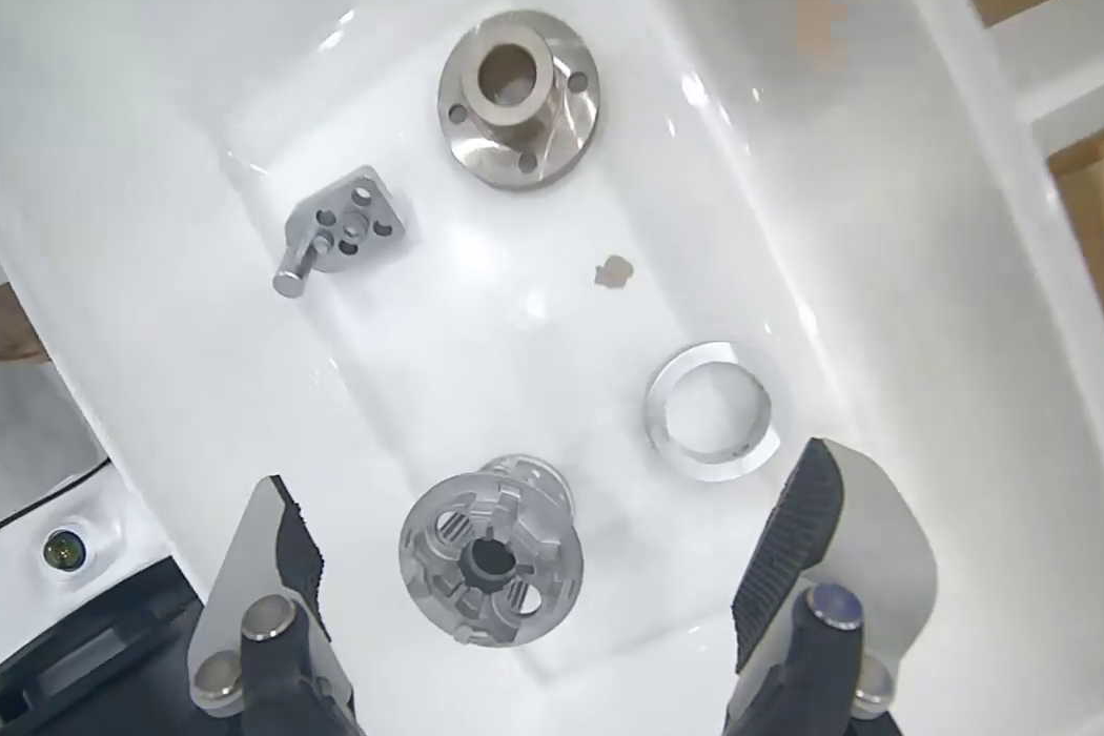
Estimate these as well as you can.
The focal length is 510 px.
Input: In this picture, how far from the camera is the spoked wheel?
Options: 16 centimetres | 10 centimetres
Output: 16 centimetres
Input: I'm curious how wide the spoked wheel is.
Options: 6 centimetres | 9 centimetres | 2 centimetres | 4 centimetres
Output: 6 centimetres
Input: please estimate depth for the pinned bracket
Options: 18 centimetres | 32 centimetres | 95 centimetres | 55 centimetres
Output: 18 centimetres
